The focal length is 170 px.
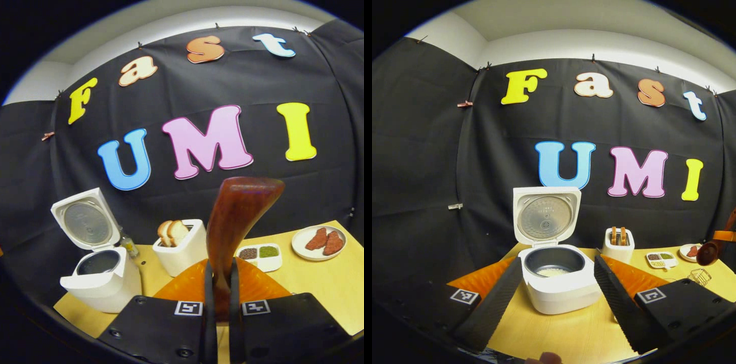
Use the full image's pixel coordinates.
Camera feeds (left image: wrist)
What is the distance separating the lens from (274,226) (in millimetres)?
662

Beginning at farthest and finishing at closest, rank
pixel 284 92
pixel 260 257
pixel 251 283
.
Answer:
pixel 284 92, pixel 260 257, pixel 251 283

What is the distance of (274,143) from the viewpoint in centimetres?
59.5

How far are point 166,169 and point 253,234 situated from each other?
0.558 meters

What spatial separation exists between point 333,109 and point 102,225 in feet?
3.825

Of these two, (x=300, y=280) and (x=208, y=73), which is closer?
(x=300, y=280)

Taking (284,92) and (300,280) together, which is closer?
(300,280)

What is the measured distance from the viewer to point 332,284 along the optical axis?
7.48 inches

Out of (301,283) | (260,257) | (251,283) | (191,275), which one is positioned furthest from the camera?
(260,257)

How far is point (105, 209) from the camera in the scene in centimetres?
50.1

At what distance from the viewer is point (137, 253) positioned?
0.713 metres

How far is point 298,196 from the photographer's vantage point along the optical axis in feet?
1.964

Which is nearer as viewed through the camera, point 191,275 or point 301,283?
point 191,275

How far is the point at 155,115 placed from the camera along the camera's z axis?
729mm

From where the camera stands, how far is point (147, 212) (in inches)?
33.56

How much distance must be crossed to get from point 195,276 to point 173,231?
40.5cm

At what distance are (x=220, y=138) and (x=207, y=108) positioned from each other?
6.79 inches

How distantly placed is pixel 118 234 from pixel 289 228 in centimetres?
76.5

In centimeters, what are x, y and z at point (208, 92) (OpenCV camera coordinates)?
(9.4, -46.8, 63.9)

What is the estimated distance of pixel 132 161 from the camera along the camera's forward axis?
2.634 ft

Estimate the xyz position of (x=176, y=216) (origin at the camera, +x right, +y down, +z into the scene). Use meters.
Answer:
(-0.034, 0.194, 0.807)

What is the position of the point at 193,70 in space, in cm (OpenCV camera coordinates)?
(1.2, -63.7, 63.6)

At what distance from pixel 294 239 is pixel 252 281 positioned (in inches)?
20.27
